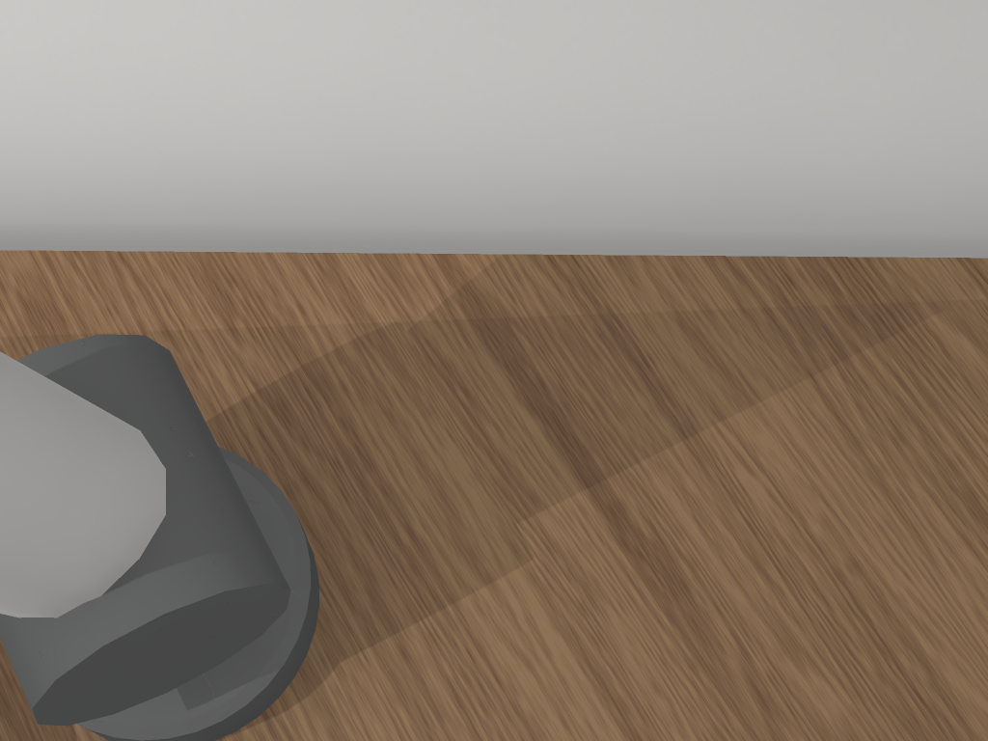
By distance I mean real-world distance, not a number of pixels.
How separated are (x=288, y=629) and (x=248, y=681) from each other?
0.022 meters

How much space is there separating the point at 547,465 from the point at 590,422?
2.4 centimetres

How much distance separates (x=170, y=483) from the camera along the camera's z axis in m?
0.427

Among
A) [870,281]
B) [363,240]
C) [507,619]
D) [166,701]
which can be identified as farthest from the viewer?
[870,281]

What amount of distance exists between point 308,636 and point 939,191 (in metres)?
0.378

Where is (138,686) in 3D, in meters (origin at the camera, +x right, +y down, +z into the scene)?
(-0.107, 0.095, 0.454)

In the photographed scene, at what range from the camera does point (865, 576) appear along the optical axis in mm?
554

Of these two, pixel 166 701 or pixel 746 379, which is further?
pixel 746 379

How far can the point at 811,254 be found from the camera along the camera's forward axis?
0.211 metres

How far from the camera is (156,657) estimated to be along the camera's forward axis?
43.8 centimetres

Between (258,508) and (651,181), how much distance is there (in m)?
0.368

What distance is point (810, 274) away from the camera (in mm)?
598

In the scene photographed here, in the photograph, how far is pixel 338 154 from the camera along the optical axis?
16.6 centimetres

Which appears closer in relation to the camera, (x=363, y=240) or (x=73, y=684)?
(x=363, y=240)

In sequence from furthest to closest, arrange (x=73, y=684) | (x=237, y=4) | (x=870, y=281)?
(x=870, y=281) → (x=73, y=684) → (x=237, y=4)

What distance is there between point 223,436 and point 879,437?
250mm

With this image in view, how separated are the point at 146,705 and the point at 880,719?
0.839 ft

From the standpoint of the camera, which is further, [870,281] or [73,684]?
[870,281]

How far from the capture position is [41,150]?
0.512ft

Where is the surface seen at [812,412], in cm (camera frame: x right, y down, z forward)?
(12.2, 1.6, 57.7)

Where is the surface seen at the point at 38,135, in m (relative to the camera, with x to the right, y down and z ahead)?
(-0.047, -0.024, 0.154)

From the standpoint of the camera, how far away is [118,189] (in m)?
0.163

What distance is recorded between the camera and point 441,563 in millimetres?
557
